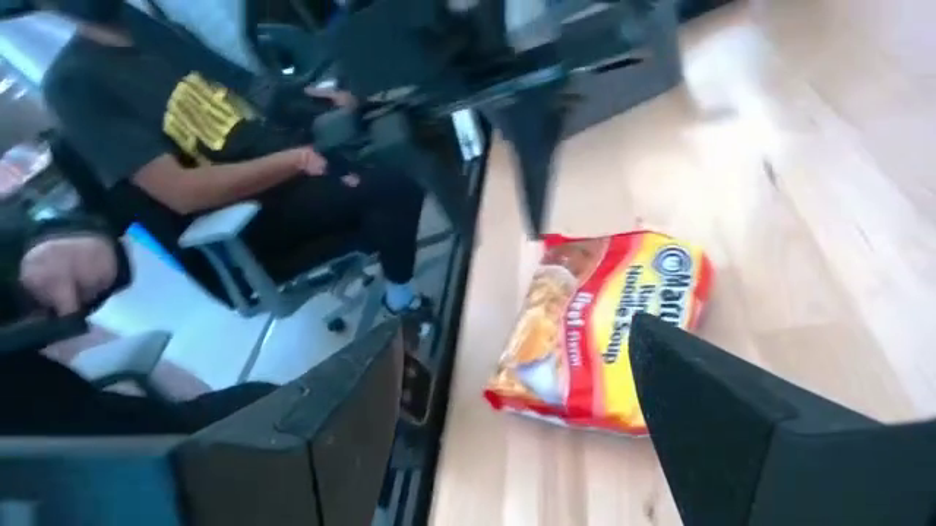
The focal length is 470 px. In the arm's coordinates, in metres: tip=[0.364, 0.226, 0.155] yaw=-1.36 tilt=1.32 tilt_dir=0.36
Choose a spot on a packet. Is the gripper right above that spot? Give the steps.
Packet: pixel (606, 278)
Spot straight below the gripper: below the picture
Error right in the picture ≈ 0.013 m
Error up in the picture ≈ 0.145 m
Picture right, in the arm's axes = (cos(yaw), sin(yaw)) = (cos(-1.36), sin(-1.36)) = (0.209, -0.978)
Picture up, in the arm's axes = (-sin(yaw), cos(yaw)) = (0.978, 0.209)
Move = error right × picture right + error up × picture up = 0.013 × (0.209, -0.978) + 0.145 × (0.978, 0.209) = (0.145, 0.018) m
Goal = tip + move = (0.364, 0.226) + (0.145, 0.018) = (0.509, 0.244) m
Length of the move = √(0.145² + 0.018²) = 0.146 m
Lined up (within 0.02 m)? 0.146 ≥ 0.02, so no
